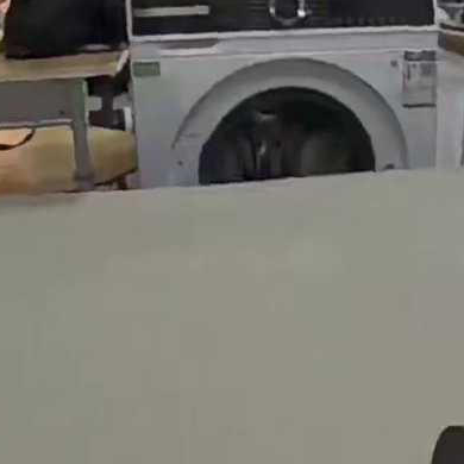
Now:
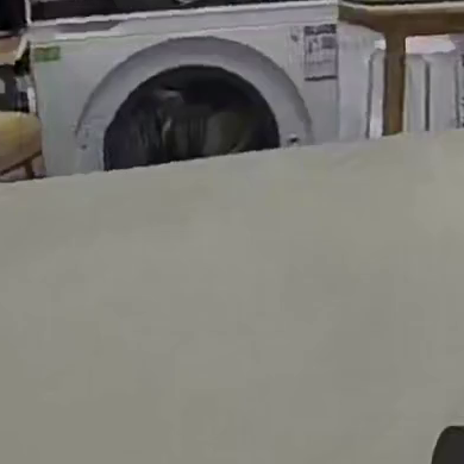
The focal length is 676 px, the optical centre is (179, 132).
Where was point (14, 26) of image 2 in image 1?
[115, 40]
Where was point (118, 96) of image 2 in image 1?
[215, 115]
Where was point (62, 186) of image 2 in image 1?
[143, 197]
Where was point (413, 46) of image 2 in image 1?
out of view
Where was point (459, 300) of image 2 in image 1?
out of view
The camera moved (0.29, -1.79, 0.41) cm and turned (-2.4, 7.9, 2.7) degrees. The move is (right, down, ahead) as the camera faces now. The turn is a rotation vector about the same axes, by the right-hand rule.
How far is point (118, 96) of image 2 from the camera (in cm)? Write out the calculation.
Match in image 1: (215, 115)
Lens distortion: small
With the camera's turn undone = (215, 115) rotated by (2.4, -7.9, -2.7) degrees = (120, 87)
Disparity in y = 87 - 96 = -9 px, too small to triangulate
Depth by eye: about 125.0 cm
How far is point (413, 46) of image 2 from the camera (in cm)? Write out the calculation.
Match in image 1: out of view, so can't triangulate
Depth by eye: about 247.5 cm
